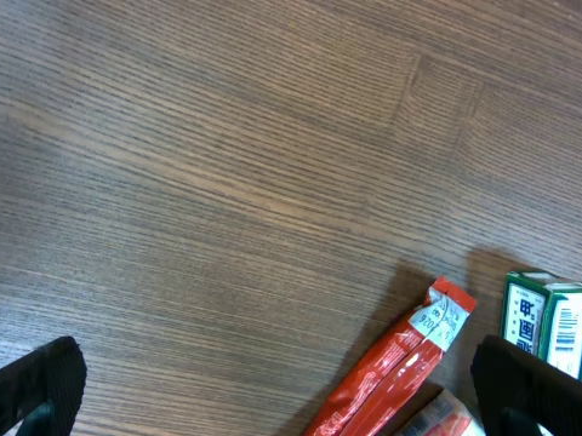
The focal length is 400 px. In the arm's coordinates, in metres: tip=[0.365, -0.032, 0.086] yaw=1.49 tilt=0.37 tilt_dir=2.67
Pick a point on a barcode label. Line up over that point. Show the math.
Barcode label: at (572, 309)
Going straight down, the gripper lands at: (249, 264)
Error right in the image: about 0.151 m
Error up in the image: about -0.019 m
Image right, in the arm's axes = (cos(yaw), sin(yaw)) = (cos(1.49), sin(1.49)) = (0.081, 0.997)
Image up, in the arm's axes = (-sin(yaw), cos(yaw)) = (-0.997, 0.081)
Move = error right * image right + error up * image up = 0.151 * (0.081, 0.997) + (-0.019) * (-0.997, 0.081) = (0.031, 0.149) m
New position = tip + move = (0.365, -0.032) + (0.031, 0.149) = (0.396, 0.117) m
Length of the move = sqrt(0.031^2 + 0.149^2) = 0.152 m
Lined up to begin with (within 0.02 m)? 0.152 >= 0.02, so no
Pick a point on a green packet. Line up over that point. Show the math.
Green packet: at (548, 300)
Going straight down, the gripper lands at: (249, 264)
Error right in the image: about 0.140 m
Error up in the image: about -0.015 m
Image right, in the arm's axes = (cos(yaw), sin(yaw)) = (cos(1.49), sin(1.49)) = (0.081, 0.997)
Image up, in the arm's axes = (-sin(yaw), cos(yaw)) = (-0.997, 0.081)
Move = error right * image right + error up * image up = 0.140 * (0.081, 0.997) + (-0.015) * (-0.997, 0.081) = (0.026, 0.138) m
New position = tip + move = (0.365, -0.032) + (0.026, 0.138) = (0.391, 0.106) m
Length of the move = sqrt(0.026^2 + 0.138^2) = 0.140 m
Lined up to begin with (within 0.02 m)? 0.140 >= 0.02, so no
